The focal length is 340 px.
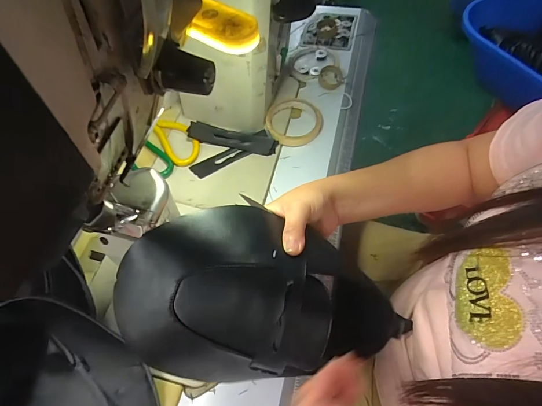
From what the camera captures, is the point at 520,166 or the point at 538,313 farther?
the point at 520,166

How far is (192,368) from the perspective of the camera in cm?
29.3

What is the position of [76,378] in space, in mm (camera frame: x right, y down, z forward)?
(-210, 189, 362)

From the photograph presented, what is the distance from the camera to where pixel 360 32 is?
664 mm

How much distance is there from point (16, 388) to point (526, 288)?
465 mm

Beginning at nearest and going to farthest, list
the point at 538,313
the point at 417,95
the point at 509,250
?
the point at 538,313 → the point at 509,250 → the point at 417,95

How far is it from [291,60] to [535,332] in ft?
1.828

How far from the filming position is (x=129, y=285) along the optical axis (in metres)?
0.271

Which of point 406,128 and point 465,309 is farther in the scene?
point 406,128

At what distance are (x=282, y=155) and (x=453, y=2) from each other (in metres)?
1.652

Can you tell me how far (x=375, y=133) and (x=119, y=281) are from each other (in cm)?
140.4

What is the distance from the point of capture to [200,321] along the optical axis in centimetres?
27.8

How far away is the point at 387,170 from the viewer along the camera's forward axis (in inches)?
15.54

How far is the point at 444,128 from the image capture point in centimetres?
144.0

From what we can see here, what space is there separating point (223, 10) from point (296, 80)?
0.381m

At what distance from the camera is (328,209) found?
1.142 feet

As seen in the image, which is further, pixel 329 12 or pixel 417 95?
pixel 417 95

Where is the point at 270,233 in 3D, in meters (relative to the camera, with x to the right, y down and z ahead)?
(0.000, 0.029, 0.311)

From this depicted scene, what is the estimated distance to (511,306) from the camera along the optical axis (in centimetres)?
24.2

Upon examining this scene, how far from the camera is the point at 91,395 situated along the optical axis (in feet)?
1.178

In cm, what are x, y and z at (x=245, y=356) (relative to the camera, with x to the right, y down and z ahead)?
(-2.1, 12.9, 28.3)

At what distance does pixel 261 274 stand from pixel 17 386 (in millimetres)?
281

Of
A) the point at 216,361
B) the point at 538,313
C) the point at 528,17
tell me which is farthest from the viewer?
the point at 528,17
